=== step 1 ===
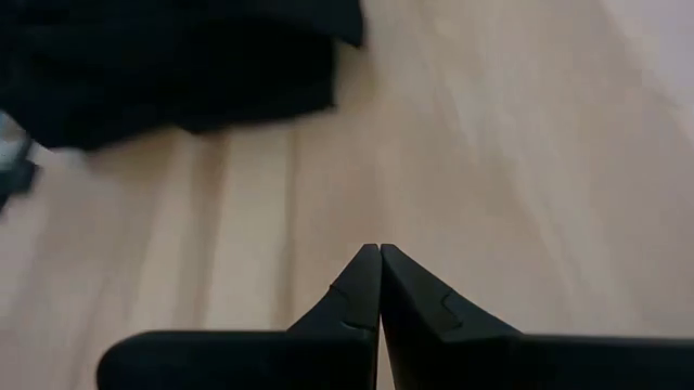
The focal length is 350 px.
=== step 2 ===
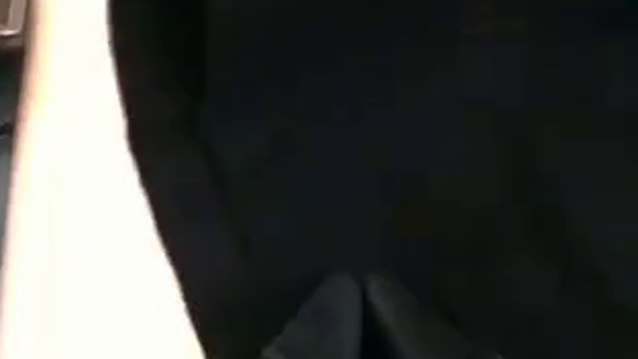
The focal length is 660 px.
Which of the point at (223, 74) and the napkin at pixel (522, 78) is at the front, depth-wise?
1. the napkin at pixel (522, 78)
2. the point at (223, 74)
1.
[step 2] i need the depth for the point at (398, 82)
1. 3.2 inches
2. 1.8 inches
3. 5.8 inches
3.
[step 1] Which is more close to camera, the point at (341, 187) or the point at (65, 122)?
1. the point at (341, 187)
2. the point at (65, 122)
1.
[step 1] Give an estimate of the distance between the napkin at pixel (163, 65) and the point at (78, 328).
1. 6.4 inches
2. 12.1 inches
1.
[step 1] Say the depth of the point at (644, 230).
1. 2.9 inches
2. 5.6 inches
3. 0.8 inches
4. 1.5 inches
2.
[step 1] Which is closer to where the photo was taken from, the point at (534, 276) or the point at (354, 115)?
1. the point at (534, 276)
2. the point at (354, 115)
1.
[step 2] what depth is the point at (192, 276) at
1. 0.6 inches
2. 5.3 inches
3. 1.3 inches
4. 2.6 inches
2.
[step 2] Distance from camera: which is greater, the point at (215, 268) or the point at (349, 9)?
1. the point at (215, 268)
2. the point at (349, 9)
2.
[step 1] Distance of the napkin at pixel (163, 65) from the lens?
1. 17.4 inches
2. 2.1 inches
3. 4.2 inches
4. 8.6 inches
4.
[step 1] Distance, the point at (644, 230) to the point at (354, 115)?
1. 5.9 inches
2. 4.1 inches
1.
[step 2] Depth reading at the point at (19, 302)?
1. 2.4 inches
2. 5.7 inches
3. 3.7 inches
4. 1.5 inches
2.
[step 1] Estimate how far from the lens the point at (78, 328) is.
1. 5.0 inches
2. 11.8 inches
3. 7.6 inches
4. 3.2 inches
3.
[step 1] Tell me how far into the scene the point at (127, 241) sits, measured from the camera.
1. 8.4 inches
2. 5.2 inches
1.
